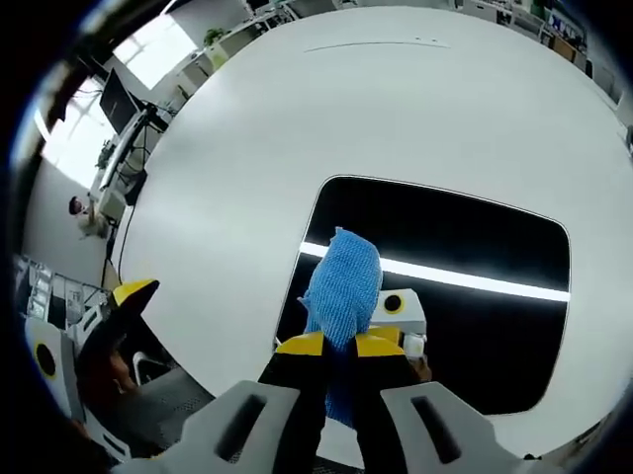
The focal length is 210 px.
(1) Calculate the distance from the blue cleaning cloth @ (x=342, y=281) to the surface at (x=176, y=152). (in cm) Return JSON.
Solution: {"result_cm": 43.9}
(2) Report the depth value at the blue cleaning cloth @ (x=342, y=281). (in cm) Return JSON.
Solution: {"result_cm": 11.0}
(3) Tell me the distance from the viewpoint to the white counter @ (x=257, y=148). (in cm) Return JSON.
Solution: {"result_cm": 22.3}
